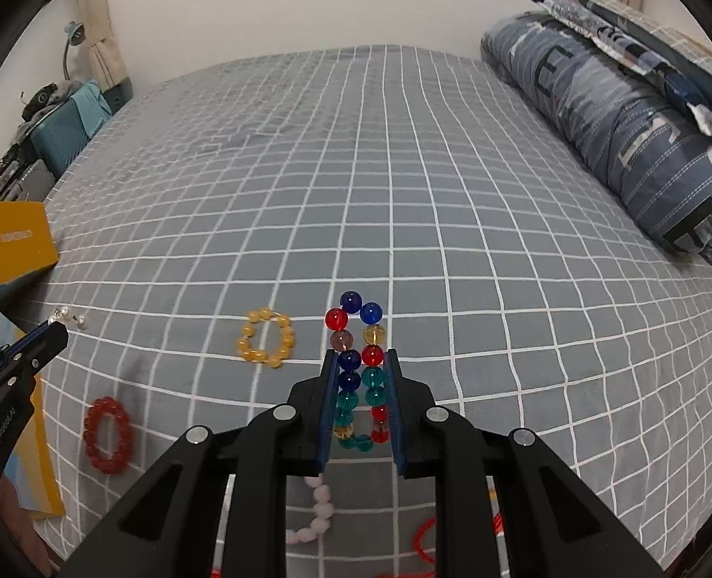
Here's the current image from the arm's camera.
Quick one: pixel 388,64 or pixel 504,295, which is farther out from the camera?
pixel 388,64

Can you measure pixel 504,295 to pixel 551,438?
5.2 inches

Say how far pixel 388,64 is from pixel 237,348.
32.8 inches

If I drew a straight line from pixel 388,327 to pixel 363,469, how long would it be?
4.3 inches

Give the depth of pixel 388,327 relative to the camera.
8.7 inches

